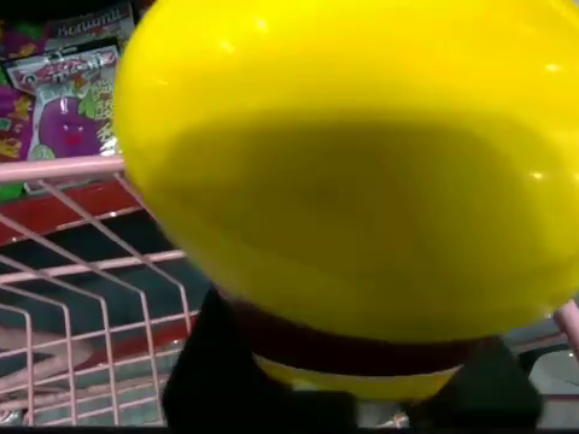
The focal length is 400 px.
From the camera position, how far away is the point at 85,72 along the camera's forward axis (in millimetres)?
439

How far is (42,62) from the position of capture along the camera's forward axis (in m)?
0.437

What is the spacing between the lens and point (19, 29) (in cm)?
47.4

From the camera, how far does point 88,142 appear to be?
0.407 metres

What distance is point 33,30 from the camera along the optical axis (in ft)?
1.558

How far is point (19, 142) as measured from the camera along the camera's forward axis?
1.348 ft

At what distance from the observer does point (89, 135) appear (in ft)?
1.345

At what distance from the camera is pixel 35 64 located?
0.435 m

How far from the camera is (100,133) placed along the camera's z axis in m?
0.412
